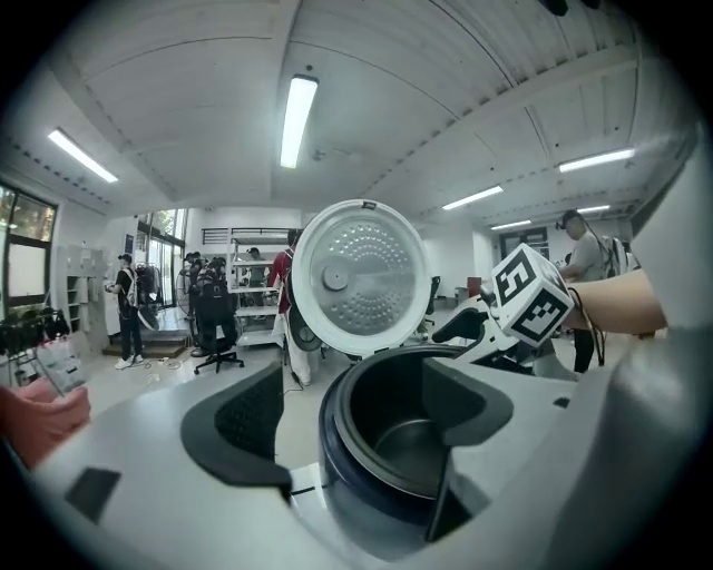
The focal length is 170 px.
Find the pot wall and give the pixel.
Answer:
(412, 446)

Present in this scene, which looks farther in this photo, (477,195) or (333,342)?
(477,195)

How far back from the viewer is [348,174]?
102.26 inches

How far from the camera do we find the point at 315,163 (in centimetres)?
222.6

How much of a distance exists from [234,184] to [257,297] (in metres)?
2.116

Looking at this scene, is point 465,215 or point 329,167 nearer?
point 329,167

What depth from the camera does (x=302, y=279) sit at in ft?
0.759

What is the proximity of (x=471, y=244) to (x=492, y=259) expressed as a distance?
1.267 meters

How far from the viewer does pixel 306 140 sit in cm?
172.6

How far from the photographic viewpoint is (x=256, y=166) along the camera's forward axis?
199.4 centimetres

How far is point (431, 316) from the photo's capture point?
155.47 inches

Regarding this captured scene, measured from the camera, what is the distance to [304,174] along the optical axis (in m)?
2.478

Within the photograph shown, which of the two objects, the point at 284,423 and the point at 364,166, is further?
the point at 364,166

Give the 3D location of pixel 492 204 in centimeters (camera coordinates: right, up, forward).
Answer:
(362.8, 202.2, 345.0)

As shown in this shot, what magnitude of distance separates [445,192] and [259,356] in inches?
183.67

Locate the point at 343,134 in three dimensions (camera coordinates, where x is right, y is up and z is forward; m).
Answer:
(-0.139, 1.814, 1.674)

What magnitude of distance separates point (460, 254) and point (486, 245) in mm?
1105

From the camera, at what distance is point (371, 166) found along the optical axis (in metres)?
2.404
